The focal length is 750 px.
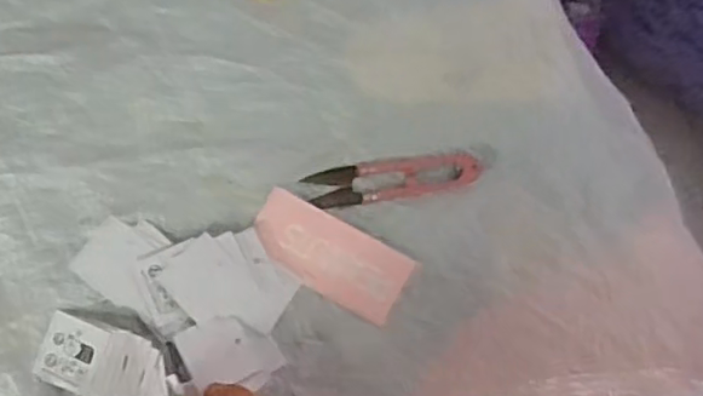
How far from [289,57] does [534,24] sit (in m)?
0.15

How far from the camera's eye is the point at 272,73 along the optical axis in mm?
450

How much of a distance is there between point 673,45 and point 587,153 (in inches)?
19.25

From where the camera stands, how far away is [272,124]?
0.45 m

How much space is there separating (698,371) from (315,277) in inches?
8.61

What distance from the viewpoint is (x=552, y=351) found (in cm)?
43.1

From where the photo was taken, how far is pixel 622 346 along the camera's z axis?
1.447ft

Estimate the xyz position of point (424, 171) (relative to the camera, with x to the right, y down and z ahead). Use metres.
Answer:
(0.042, -0.015, 0.457)

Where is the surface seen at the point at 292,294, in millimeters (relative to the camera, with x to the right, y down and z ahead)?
(-35, 57, 441)

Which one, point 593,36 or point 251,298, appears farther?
point 593,36

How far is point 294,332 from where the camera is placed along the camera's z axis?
0.44m

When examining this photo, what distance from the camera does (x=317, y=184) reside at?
452mm

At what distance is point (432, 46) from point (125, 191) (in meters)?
0.20

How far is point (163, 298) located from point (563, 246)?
233 millimetres

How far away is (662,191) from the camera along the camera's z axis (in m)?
0.48

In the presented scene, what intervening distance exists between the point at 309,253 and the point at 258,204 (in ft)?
0.14

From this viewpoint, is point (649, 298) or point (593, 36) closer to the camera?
point (649, 298)

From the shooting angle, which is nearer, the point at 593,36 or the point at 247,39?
the point at 247,39

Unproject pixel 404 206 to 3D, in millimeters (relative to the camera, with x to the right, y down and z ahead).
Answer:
(31, 5, 453)

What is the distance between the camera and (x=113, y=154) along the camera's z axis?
434mm

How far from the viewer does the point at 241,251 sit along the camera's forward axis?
43.9 cm
